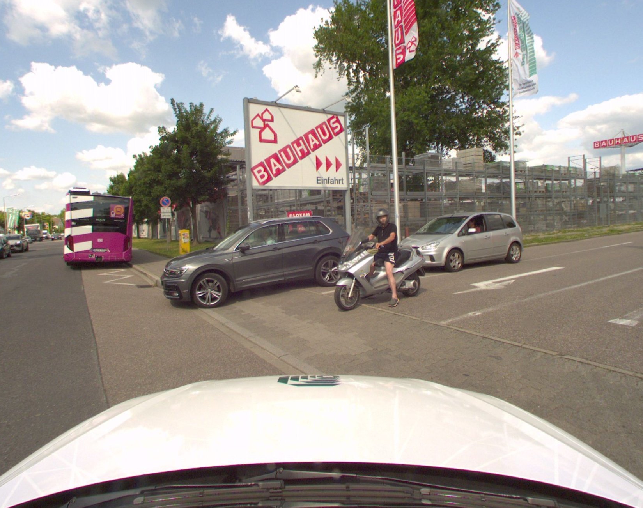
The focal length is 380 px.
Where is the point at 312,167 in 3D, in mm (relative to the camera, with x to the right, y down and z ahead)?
(-401, -3147, 13663)

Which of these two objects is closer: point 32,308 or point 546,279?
point 32,308

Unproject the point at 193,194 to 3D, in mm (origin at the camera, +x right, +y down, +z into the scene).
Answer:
(-10063, -4547, 28619)

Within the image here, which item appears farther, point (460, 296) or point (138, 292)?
point (138, 292)

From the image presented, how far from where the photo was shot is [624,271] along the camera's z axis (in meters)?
8.86

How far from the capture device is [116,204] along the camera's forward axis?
15.4 m

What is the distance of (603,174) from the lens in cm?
3347

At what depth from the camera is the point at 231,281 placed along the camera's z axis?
25.9ft

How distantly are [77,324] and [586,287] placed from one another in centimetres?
891

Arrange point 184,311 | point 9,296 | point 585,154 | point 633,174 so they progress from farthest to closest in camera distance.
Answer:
point 633,174 → point 585,154 → point 9,296 → point 184,311

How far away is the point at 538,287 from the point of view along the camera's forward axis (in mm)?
7458

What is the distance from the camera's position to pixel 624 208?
105 ft

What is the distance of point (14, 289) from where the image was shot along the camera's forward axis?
10.0m

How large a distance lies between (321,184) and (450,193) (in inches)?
366

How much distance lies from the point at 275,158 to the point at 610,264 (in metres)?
9.97

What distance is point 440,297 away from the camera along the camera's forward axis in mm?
6882

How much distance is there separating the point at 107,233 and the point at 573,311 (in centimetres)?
1585

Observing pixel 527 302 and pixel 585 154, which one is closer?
pixel 527 302

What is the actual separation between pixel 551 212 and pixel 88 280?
2630 centimetres

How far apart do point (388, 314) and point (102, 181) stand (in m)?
52.1

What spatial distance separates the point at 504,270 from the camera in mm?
9806

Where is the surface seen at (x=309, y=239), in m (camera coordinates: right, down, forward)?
(-0.31, -0.34, 8.46)

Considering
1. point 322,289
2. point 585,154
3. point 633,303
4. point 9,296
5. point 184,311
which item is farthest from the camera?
point 585,154
